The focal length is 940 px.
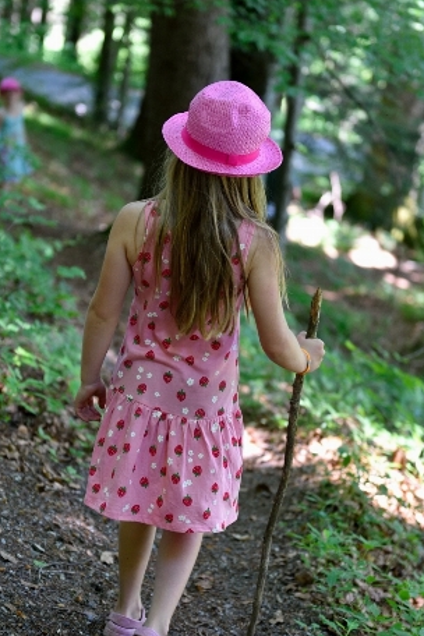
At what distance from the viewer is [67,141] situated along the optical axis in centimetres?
1649

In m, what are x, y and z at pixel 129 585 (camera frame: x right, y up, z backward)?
(-0.31, -0.98, -3.43)

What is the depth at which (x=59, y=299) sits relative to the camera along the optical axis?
6.01 meters

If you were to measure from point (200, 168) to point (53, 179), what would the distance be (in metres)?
10.1

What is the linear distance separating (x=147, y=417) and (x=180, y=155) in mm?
888

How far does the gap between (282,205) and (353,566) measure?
6283 millimetres

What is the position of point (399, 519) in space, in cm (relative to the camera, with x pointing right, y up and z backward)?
(101, -109, -510)

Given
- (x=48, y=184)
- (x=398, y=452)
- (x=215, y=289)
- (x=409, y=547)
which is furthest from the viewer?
(x=48, y=184)

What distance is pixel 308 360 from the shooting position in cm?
334

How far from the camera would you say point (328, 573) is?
4.10 m

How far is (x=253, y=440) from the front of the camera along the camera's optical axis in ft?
20.4

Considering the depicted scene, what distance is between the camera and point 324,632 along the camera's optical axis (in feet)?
12.6

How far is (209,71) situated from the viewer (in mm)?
7759

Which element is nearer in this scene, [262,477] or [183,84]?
[262,477]

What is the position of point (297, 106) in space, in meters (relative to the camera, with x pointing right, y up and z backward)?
(0.86, 2.13, -9.60)

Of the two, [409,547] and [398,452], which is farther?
[398,452]

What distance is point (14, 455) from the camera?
179 inches

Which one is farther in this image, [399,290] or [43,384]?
[399,290]

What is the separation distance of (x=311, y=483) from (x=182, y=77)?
380 centimetres

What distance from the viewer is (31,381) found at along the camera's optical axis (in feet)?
16.3

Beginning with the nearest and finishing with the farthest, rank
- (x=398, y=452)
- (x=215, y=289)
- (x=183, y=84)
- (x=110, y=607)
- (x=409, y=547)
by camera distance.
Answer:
(x=215, y=289)
(x=110, y=607)
(x=409, y=547)
(x=398, y=452)
(x=183, y=84)

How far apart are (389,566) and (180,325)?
2102 millimetres

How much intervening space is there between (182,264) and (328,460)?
9.37 feet
